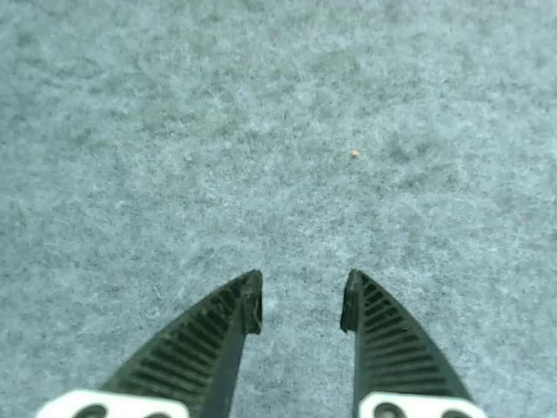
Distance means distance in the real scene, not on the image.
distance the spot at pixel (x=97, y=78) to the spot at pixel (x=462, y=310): 18 cm
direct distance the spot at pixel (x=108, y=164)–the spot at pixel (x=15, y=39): 7 cm
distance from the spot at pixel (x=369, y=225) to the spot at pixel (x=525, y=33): 12 cm
